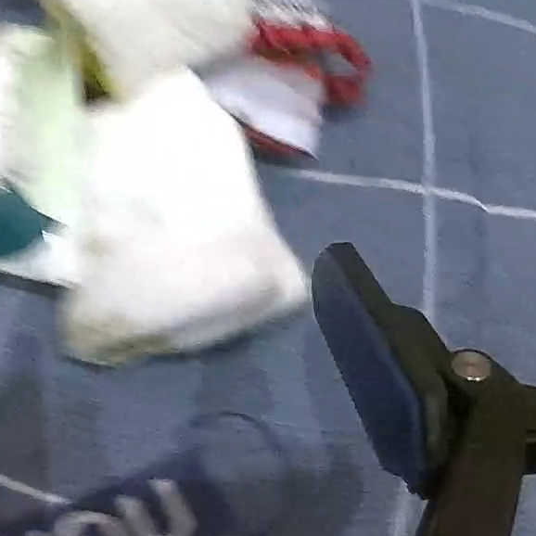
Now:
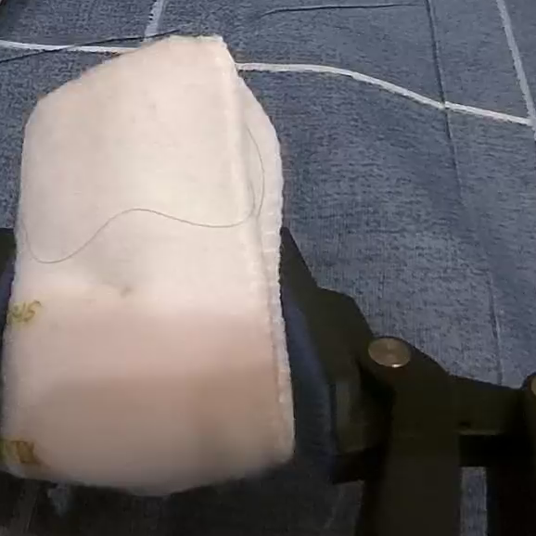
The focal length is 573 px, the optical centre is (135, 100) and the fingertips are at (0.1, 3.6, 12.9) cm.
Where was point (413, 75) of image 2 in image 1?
out of view
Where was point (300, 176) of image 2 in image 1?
[530, 299]
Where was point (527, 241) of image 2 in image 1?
out of view
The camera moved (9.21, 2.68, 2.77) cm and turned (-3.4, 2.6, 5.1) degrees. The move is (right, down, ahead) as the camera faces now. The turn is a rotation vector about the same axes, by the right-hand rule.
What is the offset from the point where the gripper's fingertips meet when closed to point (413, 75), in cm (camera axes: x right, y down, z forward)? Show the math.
Same point in image 1: out of view, so can't triangulate
Estimated depth ≈ 15.3 cm
Right of the camera ≈ 8.1 cm
Down from the camera ≈ -0.7 cm
Offset = (right, down, depth) - fingertips = (8.1, -0.7, 15.3) - (0.1, 3.6, 12.9) = (8.0, -4.3, 2.4) cm
Is that point where the fingertips would close? no
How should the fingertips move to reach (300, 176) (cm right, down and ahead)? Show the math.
Same point in image 1: (530, 299)
Lens distortion: too large to triangulate
Estimated depth ≈ 13.3 cm
Right of the camera ≈ 4.0 cm
Down from the camera ≈ 1.8 cm
Offset = (right, down, depth) - fingertips = (4.0, 1.8, 13.3) - (0.1, 3.6, 12.9) = (3.9, -1.8, 0.4) cm
Is that point where the fingertips would close? maybe
